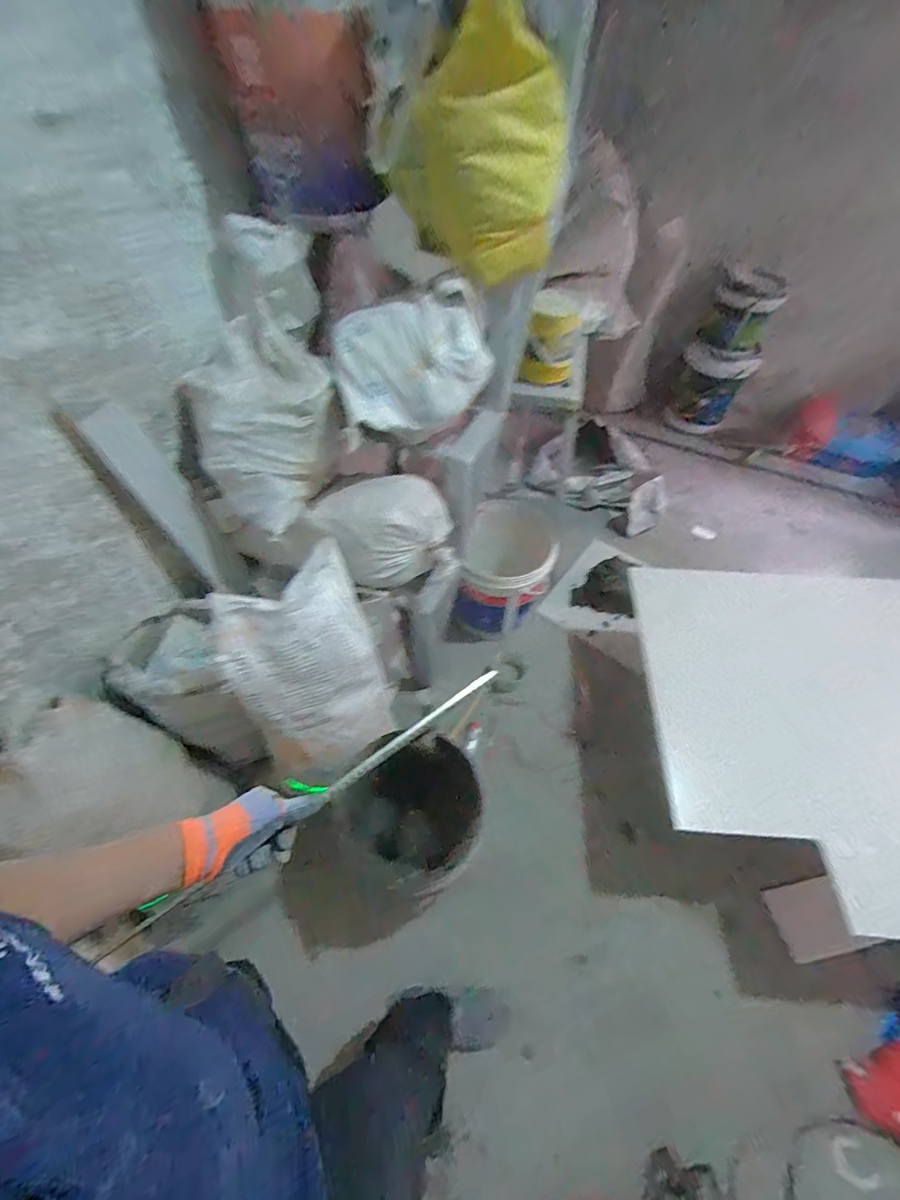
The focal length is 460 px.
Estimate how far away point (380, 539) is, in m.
0.861
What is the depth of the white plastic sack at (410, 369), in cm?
78.2
